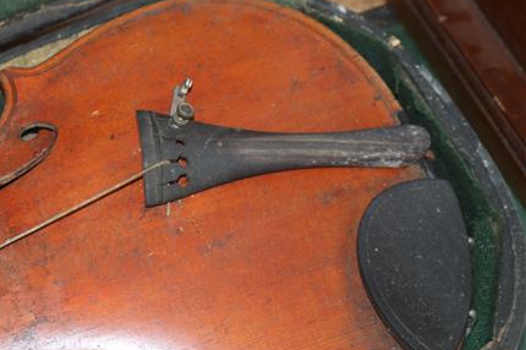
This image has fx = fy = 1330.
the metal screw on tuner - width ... 0.3in
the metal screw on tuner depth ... 20.5in
